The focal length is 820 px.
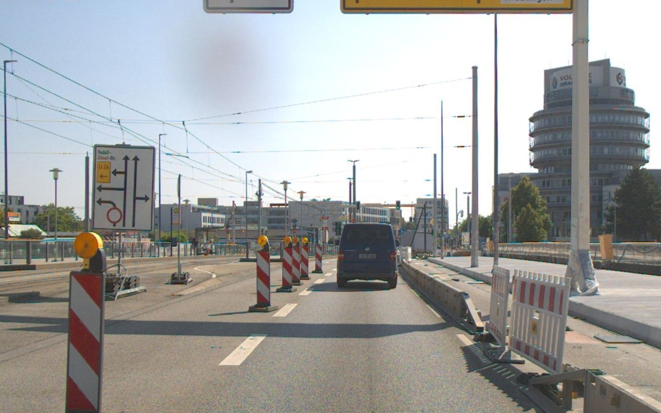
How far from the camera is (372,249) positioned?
79.8 feet

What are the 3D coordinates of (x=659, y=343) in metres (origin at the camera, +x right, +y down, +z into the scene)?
(5.09, 2.02, 12.41)

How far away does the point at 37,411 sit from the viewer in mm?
7096

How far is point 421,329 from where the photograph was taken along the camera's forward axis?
1336 cm

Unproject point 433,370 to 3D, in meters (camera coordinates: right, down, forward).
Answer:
(1.16, 1.77, 9.20)

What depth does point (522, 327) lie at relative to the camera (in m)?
9.93

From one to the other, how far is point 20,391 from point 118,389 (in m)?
0.89

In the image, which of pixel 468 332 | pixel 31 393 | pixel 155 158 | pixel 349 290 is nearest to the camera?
pixel 31 393

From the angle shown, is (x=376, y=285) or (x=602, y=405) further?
(x=376, y=285)

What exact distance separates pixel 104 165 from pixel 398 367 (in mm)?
12679

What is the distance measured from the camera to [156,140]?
20346 millimetres

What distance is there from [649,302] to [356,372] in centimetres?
957

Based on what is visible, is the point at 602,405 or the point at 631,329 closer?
the point at 602,405

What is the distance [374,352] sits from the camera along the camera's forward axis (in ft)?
34.9

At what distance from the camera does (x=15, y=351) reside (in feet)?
34.5

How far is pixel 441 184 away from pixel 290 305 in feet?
161

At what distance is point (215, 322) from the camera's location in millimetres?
14343

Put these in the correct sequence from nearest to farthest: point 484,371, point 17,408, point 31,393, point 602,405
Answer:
point 602,405
point 17,408
point 31,393
point 484,371

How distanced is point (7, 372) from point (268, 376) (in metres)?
2.82

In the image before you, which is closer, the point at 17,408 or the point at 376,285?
the point at 17,408

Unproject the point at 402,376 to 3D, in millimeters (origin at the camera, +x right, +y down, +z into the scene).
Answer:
(788, 1773, 8910)

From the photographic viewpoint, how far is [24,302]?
17.3m

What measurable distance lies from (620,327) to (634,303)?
6.66 feet
